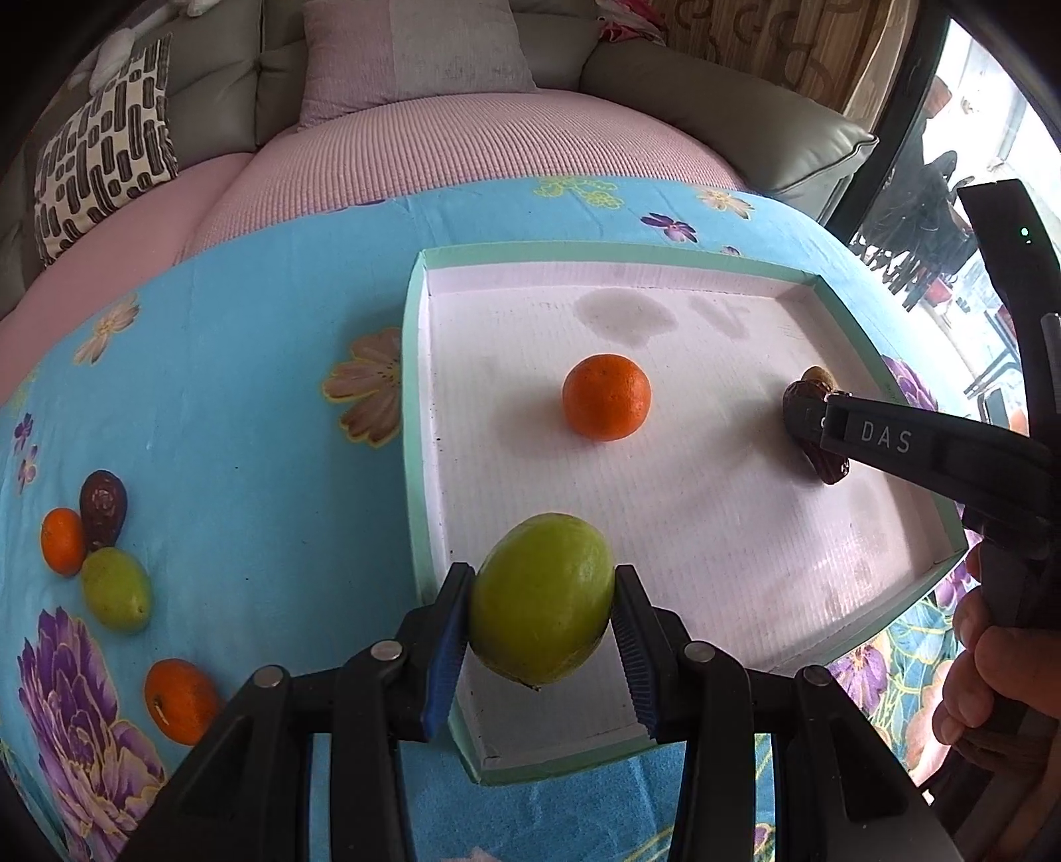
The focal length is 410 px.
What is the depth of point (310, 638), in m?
0.125
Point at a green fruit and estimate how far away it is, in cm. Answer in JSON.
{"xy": [539, 612], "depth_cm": 9.2}
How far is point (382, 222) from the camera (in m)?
0.245
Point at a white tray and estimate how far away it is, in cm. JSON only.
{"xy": [775, 567], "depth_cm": 15.5}
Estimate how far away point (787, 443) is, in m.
0.188
